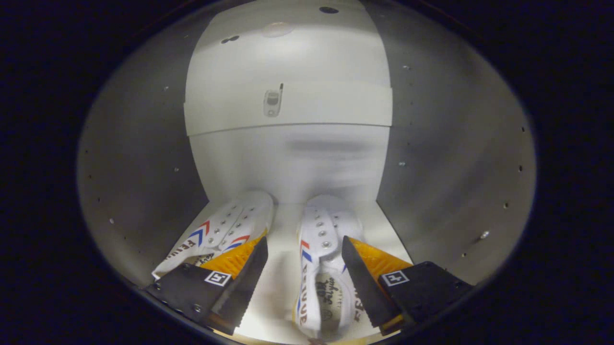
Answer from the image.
**Question:** does the camera sit more than 16in from the point at (x=397, y=94)
**Answer:** No.

**Question:** The cabinet shelf @ (x=283, y=268) nearer to the lens than the point at (x=291, y=285)?
**Answer:** No.

**Question:** Estimate how far from the lens the point at (x=365, y=69) is.
**Answer:** 6.8in.

**Question:** Which one is more distant from the lens: the point at (x=358, y=252) or the point at (x=391, y=125)?
**Answer:** The point at (x=391, y=125).

